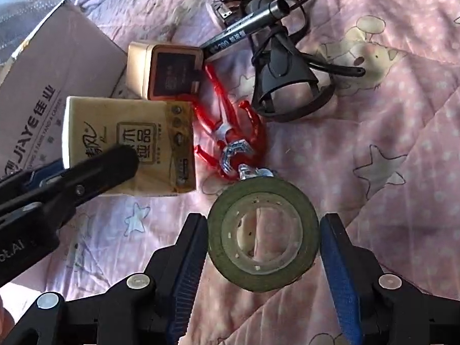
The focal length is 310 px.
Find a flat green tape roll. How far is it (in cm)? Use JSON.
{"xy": [263, 233], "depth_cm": 15.8}
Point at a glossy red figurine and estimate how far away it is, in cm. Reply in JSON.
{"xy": [232, 129], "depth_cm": 19.1}
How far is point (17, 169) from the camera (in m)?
0.233
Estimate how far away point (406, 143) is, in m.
0.143
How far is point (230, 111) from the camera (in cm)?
20.6
